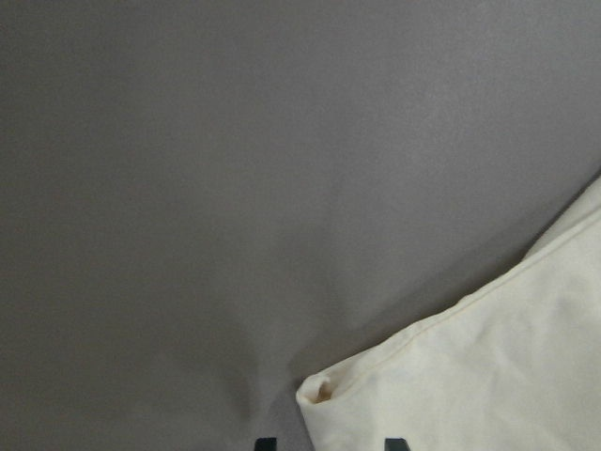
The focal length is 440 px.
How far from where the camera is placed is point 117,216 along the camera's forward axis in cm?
16.5

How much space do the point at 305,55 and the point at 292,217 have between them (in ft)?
0.23

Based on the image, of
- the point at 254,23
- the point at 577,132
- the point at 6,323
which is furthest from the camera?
the point at 577,132

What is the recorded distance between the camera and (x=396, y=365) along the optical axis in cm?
18.4

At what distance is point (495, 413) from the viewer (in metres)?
0.19

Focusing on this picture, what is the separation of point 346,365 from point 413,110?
0.12 metres

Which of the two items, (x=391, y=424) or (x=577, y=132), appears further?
(x=577, y=132)

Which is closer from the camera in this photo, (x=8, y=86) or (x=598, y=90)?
(x=8, y=86)

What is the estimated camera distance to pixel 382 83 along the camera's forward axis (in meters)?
0.19

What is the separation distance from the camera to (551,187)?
212 mm

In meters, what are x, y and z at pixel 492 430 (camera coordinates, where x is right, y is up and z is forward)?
(0.085, -0.090, 0.193)

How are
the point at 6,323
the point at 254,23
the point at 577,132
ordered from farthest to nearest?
1. the point at 577,132
2. the point at 254,23
3. the point at 6,323

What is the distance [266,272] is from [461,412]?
0.347 feet

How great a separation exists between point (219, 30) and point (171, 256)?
0.09 metres

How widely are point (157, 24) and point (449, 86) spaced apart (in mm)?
129

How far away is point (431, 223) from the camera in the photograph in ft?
0.64

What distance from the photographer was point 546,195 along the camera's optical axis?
211 millimetres

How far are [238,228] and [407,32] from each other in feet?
0.38

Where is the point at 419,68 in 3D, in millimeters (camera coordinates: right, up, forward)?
(54, 72, 198)

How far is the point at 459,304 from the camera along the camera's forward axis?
193mm

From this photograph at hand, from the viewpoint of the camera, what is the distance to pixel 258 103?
0.18 metres

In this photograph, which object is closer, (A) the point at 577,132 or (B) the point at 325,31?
(B) the point at 325,31

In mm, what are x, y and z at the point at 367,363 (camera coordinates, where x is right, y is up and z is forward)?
(28, -56, 182)
